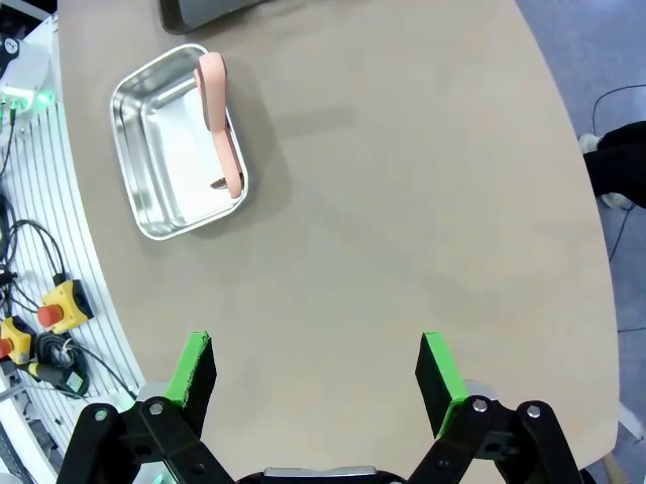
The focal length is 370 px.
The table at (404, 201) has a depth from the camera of 36 centimetres.
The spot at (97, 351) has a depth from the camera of 59 centimetres.
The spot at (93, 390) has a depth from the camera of 60 centimetres.
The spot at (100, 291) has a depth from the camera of 57 centimetres.
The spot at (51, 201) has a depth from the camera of 57 centimetres.
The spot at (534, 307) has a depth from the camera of 36 centimetres.
